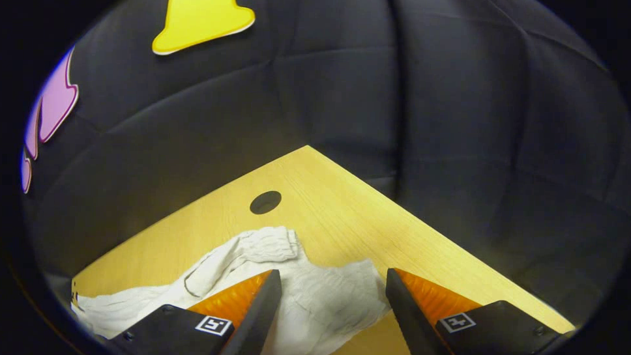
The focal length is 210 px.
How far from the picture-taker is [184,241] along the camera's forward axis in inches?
10.97

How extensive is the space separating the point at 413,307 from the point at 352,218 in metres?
0.165

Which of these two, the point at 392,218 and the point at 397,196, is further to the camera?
the point at 397,196

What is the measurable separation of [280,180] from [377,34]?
0.357 metres

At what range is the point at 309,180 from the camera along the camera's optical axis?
13.07 inches

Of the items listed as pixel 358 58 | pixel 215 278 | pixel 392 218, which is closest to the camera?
pixel 215 278

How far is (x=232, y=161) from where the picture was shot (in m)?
0.370

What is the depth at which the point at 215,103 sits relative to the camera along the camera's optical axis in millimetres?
282

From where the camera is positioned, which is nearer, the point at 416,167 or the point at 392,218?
the point at 392,218

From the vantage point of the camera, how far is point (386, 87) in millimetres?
372

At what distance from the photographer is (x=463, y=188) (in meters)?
0.366

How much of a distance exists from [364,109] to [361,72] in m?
0.087

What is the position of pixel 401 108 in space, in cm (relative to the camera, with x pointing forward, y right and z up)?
(38.7, 17.6, 16.5)

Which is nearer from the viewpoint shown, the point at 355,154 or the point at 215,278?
the point at 215,278

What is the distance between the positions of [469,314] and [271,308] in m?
0.115

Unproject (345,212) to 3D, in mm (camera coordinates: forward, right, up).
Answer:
(254, 38, -50)

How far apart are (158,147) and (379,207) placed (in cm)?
35.1

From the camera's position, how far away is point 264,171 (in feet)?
1.295

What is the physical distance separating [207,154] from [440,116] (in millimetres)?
431

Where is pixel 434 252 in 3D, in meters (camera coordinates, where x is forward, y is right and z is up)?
(0.172, 0.119, -0.085)

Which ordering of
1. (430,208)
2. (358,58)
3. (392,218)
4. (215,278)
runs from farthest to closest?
(430,208) → (358,58) → (392,218) → (215,278)

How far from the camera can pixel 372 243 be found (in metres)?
0.203

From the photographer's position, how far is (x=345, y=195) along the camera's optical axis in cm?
28.2
